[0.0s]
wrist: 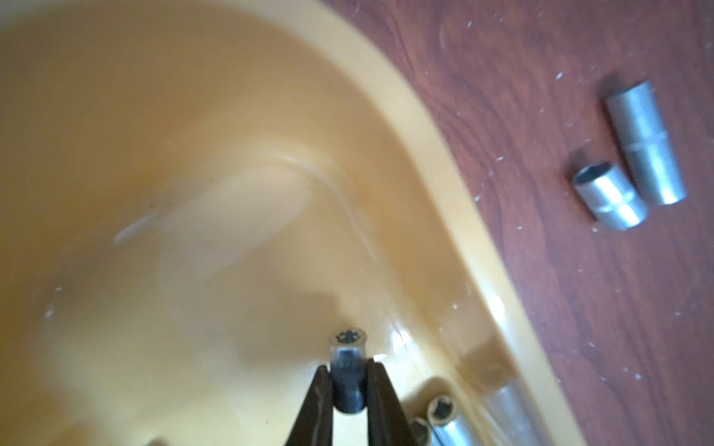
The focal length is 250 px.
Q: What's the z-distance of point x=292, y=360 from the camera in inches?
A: 4.3
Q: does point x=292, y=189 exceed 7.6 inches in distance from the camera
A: No
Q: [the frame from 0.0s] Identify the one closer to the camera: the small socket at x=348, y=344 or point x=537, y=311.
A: small socket at x=348, y=344
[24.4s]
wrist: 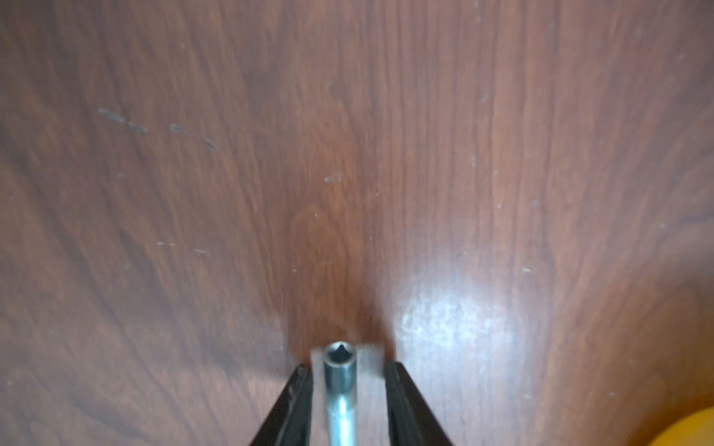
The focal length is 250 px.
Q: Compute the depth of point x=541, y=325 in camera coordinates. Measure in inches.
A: 3.8
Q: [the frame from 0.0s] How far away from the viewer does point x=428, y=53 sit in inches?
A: 3.9
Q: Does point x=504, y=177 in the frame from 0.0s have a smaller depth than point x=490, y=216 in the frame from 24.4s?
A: No
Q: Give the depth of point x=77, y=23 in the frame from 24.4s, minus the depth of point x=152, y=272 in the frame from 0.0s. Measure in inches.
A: -1.4
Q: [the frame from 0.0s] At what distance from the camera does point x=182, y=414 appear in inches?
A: 4.4
